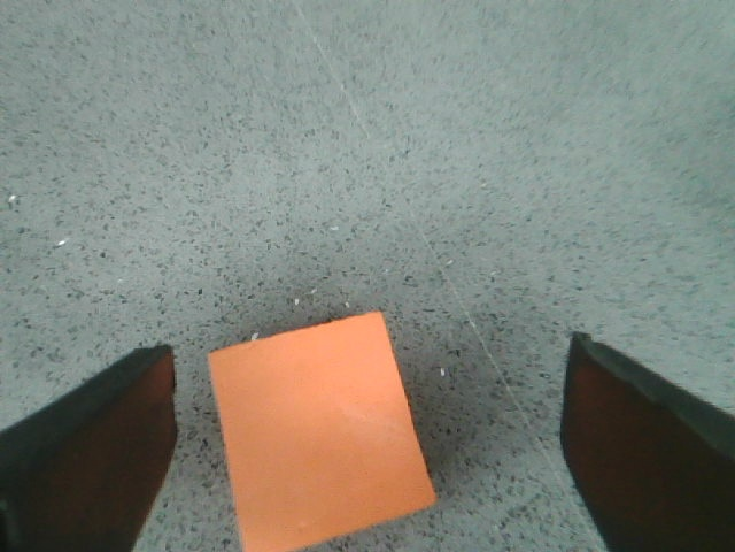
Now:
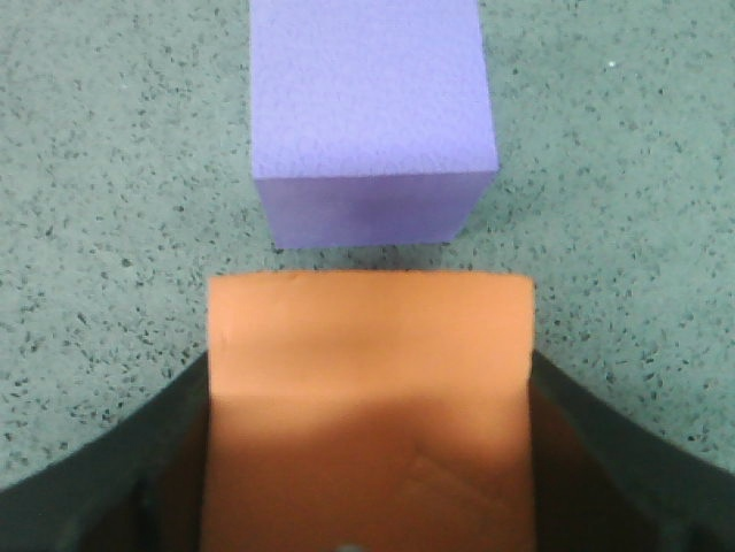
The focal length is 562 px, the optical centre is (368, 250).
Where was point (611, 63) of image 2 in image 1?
[63, 244]
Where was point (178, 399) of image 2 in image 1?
on the gripper
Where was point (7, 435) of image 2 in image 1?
out of view
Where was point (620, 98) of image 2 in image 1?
[74, 272]
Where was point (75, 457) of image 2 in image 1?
on the gripper
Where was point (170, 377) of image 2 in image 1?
out of view
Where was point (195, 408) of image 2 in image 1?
on the gripper
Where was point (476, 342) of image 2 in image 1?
out of view
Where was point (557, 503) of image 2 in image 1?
on the gripper
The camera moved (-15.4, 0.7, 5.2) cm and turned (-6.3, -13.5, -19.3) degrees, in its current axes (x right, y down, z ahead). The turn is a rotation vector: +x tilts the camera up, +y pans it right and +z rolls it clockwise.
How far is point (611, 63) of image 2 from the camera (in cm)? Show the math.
Same point in image 1: (63, 244)
Lens distortion: small
Without the rotation = (63, 244) rotated by (6.3, 13.5, 19.3) degrees = (239, 114)
Parallax in x = 239 - 611 = -372 px
Pixels from centre = 239 - 368 = -129 px
Depth = (focal length * move right - pixels from centre * move ahead) / parallax = (562 * (-15.4) - (-129) * 5.2) / (-372) = (-8654.8 - (-670.8)) / (-372) = -7984 / (-372) = 21.5 cm
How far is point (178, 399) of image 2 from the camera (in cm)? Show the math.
Same point in image 1: it moves with the camera, so can't triangulate
Depth ~ 9.2 cm
